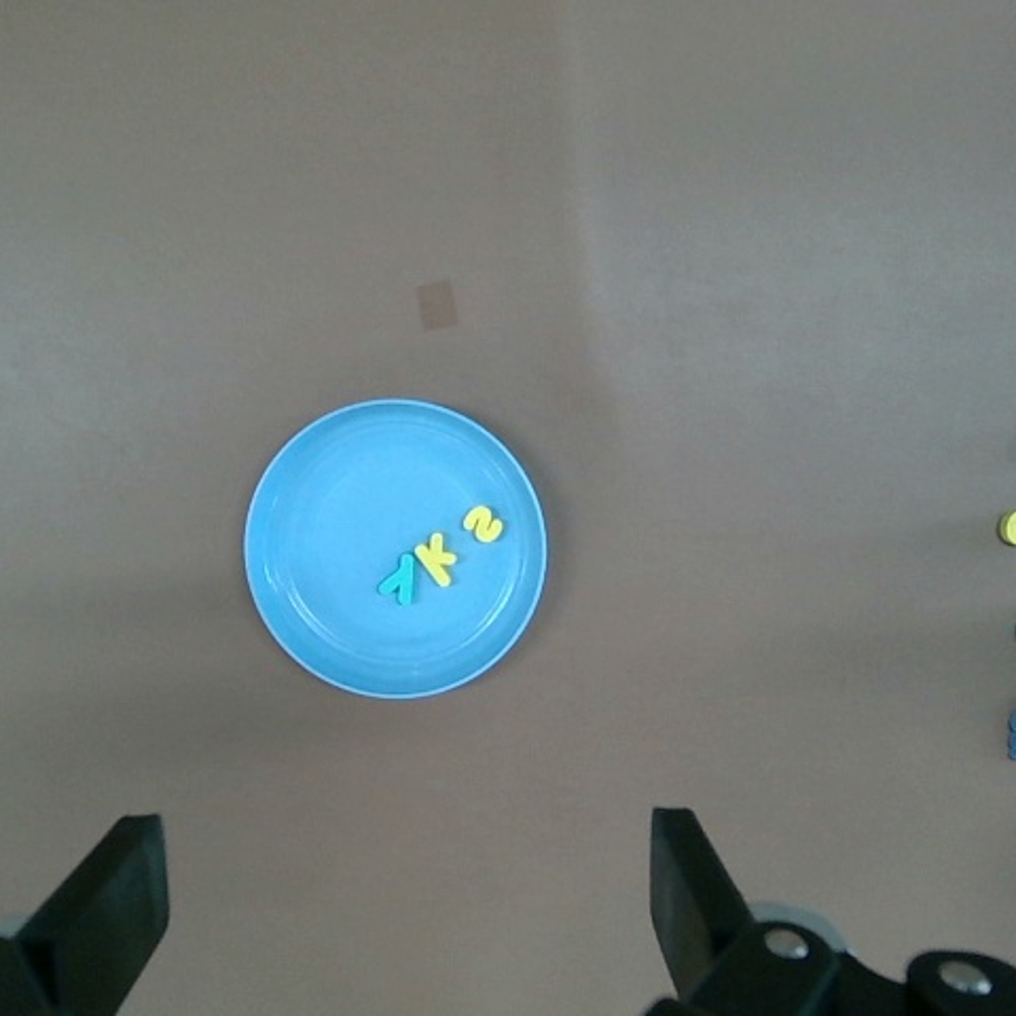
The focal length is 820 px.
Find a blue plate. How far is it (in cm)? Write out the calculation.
Pixel: (312, 595)
Edges: (244, 550), (549, 550)
Size in pixels = 549 - 244 = 305 px
Actual size: about 19.9 cm
Depth = focal length * actual size / size in pixels = 820 * 19.9 / 305 = 53.5 cm
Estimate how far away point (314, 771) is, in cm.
57.6
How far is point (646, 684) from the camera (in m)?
0.564
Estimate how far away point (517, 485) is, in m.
0.537
